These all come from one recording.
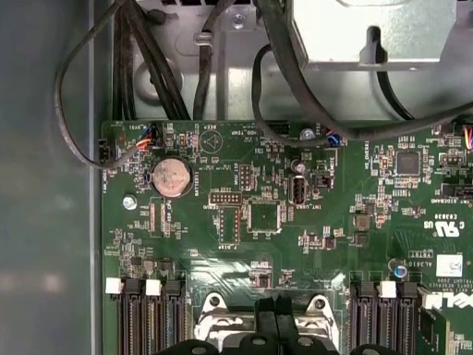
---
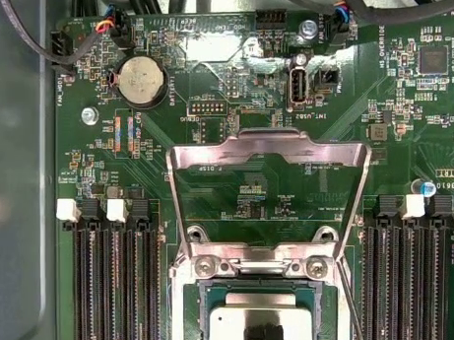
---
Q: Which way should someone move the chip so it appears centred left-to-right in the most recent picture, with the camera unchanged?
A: Left
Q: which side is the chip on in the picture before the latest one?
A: Right
